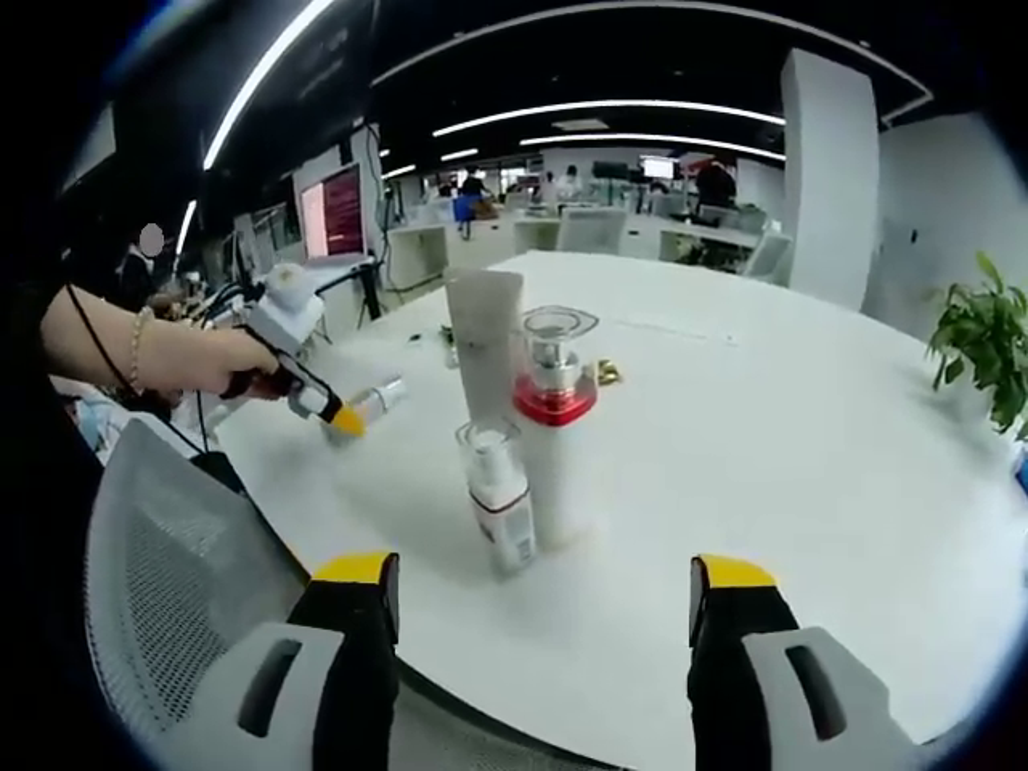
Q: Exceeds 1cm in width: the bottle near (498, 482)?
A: Yes.
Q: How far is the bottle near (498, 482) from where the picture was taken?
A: 16.8cm.
